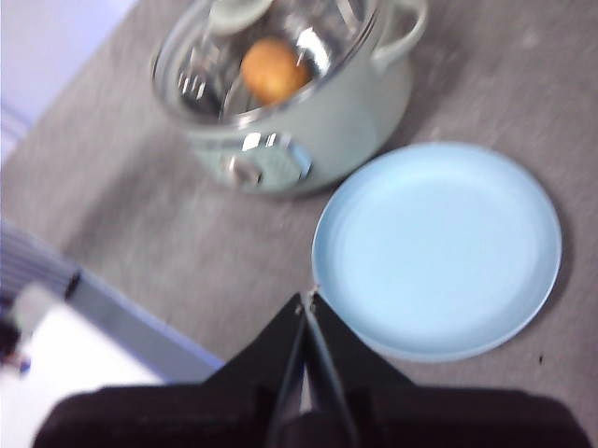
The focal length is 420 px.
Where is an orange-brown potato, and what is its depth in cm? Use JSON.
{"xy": [273, 72], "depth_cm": 41.5}
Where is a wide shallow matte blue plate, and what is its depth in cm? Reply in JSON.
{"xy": [436, 252], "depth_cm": 36.9}
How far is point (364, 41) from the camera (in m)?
0.336
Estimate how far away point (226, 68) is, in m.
0.480
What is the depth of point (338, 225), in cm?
41.1
